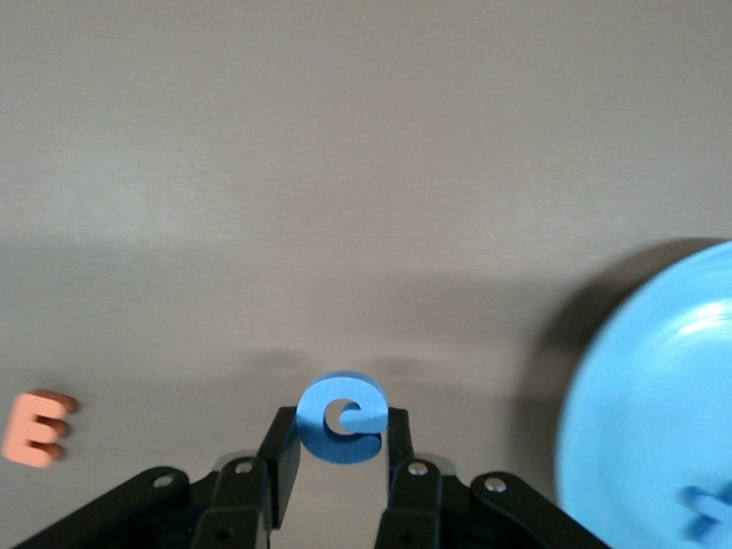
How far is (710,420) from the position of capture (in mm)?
214

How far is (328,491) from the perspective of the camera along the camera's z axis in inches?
8.37

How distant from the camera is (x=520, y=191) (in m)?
0.209

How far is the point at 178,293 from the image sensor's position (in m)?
0.204

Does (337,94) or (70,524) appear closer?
(70,524)

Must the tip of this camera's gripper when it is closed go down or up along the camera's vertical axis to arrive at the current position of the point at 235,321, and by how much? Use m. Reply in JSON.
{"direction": "up", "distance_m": 0.042}

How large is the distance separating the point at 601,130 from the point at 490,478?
0.175 meters

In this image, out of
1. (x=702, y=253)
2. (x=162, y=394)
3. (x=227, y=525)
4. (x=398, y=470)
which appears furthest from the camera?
(x=162, y=394)

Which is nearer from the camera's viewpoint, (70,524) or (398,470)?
(70,524)

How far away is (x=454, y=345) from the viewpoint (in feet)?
0.695

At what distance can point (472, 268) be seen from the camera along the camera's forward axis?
0.690ft

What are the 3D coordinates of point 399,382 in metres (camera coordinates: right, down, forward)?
(0.014, 0.049, 0.212)

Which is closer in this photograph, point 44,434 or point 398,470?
point 398,470

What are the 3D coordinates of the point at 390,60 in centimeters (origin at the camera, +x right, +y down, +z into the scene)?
(1.0, -10.1, 20.3)

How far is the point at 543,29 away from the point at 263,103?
135 millimetres

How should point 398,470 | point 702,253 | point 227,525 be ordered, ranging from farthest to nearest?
point 702,253
point 398,470
point 227,525

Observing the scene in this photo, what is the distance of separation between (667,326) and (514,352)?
0.239ft

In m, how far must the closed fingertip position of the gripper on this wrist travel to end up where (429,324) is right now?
0.073

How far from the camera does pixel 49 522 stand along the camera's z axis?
0.207 m

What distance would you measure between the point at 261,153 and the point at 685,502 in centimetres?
26.4

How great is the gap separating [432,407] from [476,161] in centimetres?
11.9

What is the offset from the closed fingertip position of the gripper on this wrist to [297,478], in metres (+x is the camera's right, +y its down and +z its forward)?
(-0.024, 0.033, 0.047)

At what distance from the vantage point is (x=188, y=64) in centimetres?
19.9

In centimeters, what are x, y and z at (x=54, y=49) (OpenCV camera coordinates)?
(-14.0, -10.2, 19.6)

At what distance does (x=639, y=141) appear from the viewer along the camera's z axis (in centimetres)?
21.1

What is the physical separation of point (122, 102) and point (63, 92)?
2.6 cm

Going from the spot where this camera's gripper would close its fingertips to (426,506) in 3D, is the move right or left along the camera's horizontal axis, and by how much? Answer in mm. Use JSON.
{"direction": "right", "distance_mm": 23}
